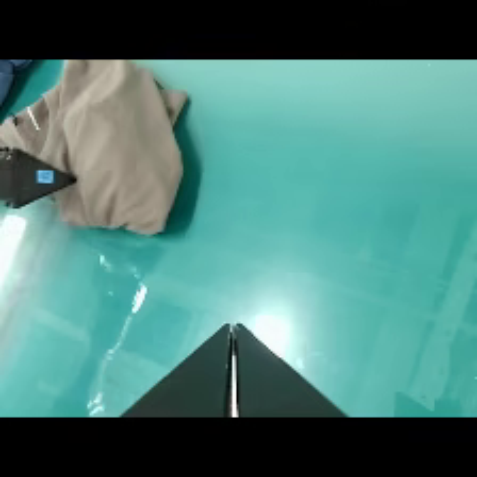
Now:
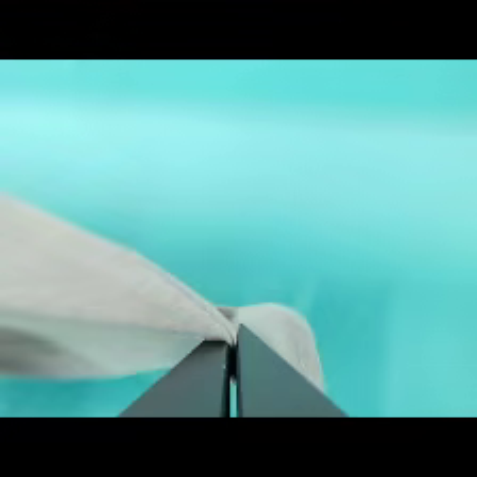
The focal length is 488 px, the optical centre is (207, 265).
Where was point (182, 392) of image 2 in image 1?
on the gripper
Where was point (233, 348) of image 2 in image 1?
on the gripper
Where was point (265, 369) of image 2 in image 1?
on the gripper
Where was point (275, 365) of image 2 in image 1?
on the gripper
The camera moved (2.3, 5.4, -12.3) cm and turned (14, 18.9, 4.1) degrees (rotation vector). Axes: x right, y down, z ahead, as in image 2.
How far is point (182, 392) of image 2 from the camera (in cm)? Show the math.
In image 1: it moves with the camera, so can't triangulate
Depth: about 11.4 cm
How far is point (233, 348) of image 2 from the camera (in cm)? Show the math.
In image 1: it moves with the camera, so can't triangulate
Depth: about 15.0 cm
